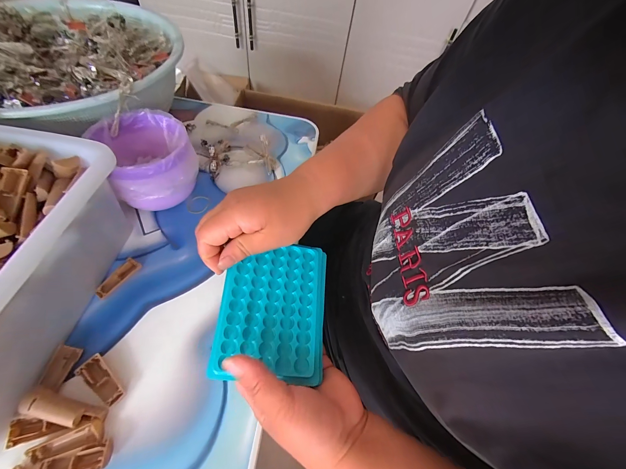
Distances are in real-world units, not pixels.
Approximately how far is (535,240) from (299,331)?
18.8cm

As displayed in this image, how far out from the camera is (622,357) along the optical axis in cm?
11.4

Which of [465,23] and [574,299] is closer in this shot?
[574,299]

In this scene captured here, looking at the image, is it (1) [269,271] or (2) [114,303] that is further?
(2) [114,303]

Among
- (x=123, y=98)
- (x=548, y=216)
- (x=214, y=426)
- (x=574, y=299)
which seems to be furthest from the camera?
(x=123, y=98)

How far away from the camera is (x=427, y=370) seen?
186 millimetres

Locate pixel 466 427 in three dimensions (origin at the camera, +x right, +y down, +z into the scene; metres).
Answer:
(0.095, 0.121, 0.164)

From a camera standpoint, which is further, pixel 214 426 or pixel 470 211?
pixel 214 426

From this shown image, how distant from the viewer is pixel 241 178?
414 mm

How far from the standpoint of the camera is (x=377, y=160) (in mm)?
301

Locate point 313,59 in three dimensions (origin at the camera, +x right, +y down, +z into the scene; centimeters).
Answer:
(0.2, -75.8, 113.9)

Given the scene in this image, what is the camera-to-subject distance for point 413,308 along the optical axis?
19.7 centimetres

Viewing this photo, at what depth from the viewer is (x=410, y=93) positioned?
0.311 meters

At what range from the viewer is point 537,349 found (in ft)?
0.444

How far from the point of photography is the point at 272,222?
22.8cm

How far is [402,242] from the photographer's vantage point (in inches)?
9.02

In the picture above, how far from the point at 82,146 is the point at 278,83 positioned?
44.14 inches

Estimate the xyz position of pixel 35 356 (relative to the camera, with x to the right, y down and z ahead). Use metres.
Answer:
(-0.254, 0.112, 0.241)

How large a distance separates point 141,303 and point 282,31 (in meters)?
1.078

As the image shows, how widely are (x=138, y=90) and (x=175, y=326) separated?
0.294m

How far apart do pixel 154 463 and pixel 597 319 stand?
0.323 m

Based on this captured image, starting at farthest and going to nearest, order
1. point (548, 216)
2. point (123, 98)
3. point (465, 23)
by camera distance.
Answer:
1. point (465, 23)
2. point (123, 98)
3. point (548, 216)

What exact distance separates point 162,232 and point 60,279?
0.115 m
